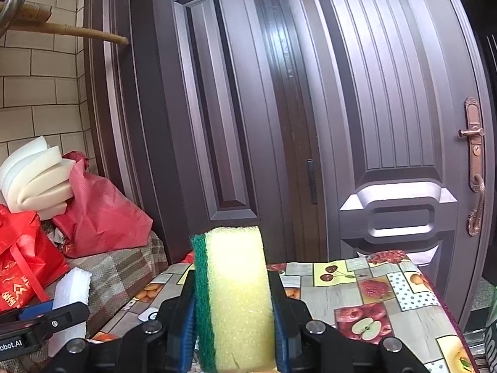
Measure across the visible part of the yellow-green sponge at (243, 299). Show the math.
Real size: about 2.5 cm
Edges: (196, 302), (271, 298)
Apparent size = sqrt((271 - 196)^2 + (302 - 298)^2) = 75 px
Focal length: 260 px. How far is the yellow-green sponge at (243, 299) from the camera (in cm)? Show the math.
Distance from the camera = focal length * real size / apparent size = 260 * 2.5 / 75 = 8.7 cm
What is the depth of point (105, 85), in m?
0.879
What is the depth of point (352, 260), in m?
0.728
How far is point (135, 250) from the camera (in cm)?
82.7
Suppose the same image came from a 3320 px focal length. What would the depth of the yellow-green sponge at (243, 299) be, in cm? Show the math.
Distance from the camera = focal length * real size / apparent size = 3320 * 2.5 / 75 = 110.7 cm
